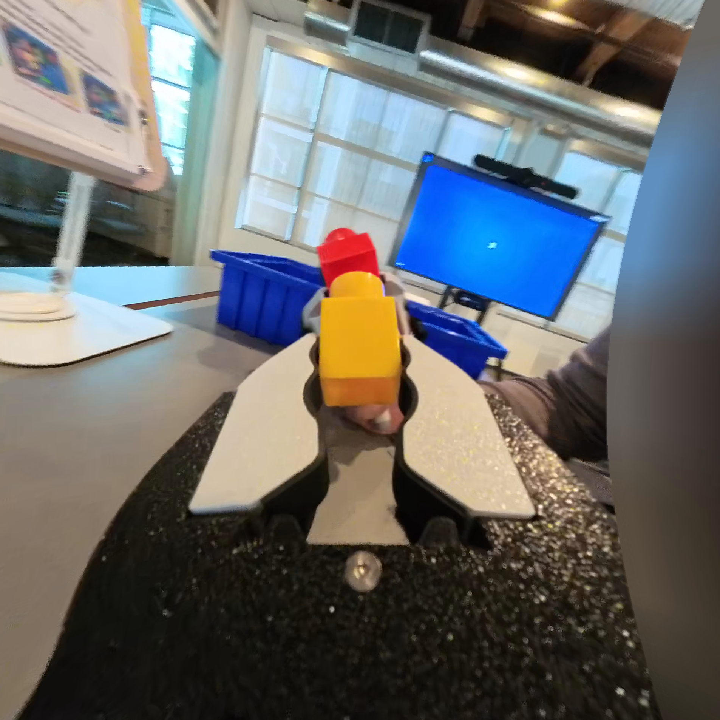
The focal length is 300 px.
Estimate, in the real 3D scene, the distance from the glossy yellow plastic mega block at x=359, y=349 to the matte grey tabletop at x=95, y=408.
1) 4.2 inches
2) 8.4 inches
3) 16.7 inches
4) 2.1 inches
2
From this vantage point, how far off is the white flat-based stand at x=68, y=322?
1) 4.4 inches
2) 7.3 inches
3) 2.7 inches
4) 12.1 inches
4
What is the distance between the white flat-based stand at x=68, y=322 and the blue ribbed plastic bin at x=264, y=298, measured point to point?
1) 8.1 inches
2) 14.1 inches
1
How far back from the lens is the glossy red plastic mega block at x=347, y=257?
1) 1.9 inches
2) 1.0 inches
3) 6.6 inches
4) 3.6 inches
3
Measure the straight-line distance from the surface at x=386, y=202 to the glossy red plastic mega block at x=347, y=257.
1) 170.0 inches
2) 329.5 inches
1
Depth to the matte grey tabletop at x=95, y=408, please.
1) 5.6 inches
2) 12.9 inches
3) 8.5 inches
3
